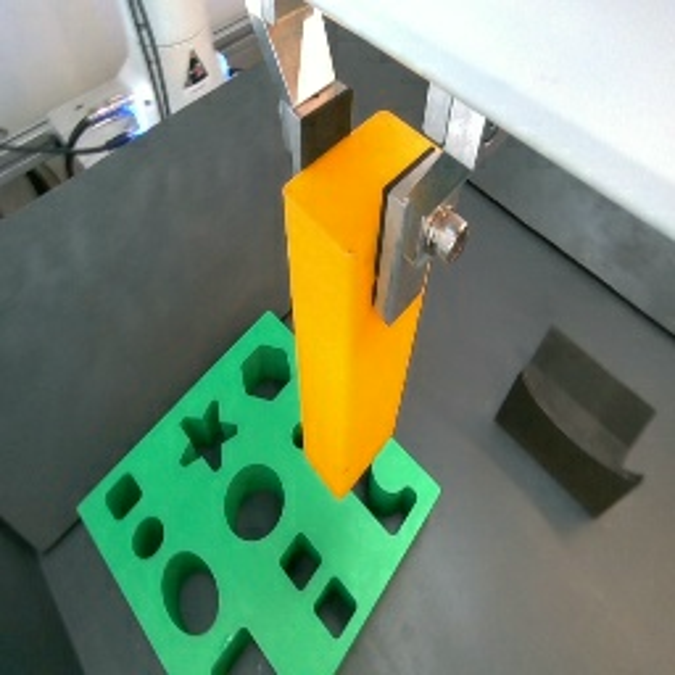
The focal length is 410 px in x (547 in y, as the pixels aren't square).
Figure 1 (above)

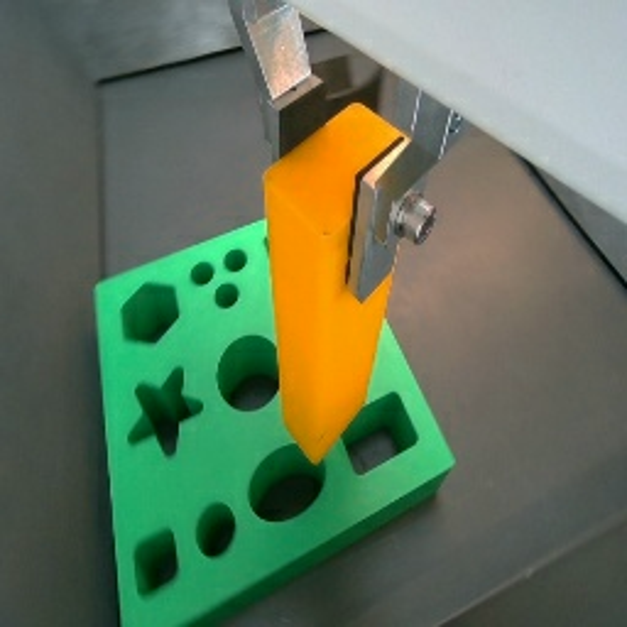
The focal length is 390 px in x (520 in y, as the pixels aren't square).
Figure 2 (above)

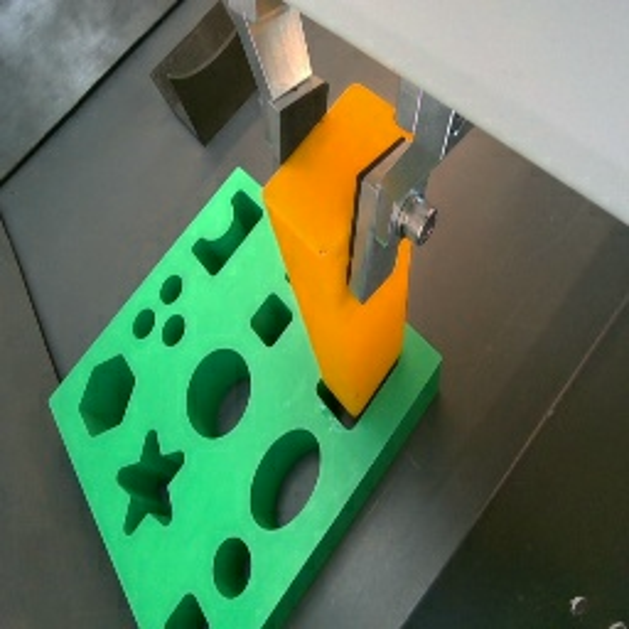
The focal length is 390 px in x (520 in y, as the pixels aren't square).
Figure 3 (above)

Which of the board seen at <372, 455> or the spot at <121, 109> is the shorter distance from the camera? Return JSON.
{"estimate": "board seen at <372, 455>"}
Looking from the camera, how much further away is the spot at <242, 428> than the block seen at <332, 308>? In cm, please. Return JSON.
{"estimate_cm": 12.4}
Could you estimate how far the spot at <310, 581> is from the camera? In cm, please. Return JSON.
{"estimate_cm": 26.7}
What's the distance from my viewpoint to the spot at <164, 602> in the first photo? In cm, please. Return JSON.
{"estimate_cm": 33.3}
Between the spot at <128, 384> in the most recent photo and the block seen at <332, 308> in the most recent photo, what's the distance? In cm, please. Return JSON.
{"estimate_cm": 27.2}
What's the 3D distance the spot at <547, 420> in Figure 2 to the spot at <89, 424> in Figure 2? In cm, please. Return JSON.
{"estimate_cm": 39.9}
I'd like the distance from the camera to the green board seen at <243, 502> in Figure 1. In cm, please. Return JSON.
{"estimate_cm": 40.9}
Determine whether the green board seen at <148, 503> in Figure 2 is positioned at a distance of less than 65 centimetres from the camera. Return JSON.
{"estimate": true}
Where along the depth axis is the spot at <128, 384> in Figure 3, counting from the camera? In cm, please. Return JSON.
{"estimate_cm": 35.3}
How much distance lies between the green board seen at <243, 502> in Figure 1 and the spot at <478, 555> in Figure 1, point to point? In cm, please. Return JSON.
{"estimate_cm": 23.1}
